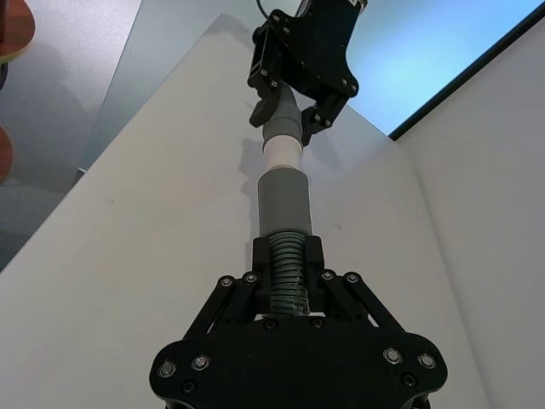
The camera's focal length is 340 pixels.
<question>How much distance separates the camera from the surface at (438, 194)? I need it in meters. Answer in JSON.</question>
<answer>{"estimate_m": 0.745}</answer>
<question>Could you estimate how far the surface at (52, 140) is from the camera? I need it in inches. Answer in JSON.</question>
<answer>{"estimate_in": 44.6}</answer>
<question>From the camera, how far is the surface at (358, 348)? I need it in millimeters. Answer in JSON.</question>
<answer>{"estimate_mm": 107}</answer>
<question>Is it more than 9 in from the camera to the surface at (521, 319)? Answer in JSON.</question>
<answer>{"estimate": true}</answer>
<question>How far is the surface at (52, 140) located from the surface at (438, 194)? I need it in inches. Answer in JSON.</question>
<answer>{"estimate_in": 47.5}</answer>
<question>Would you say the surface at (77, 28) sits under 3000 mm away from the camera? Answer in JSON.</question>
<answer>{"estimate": true}</answer>
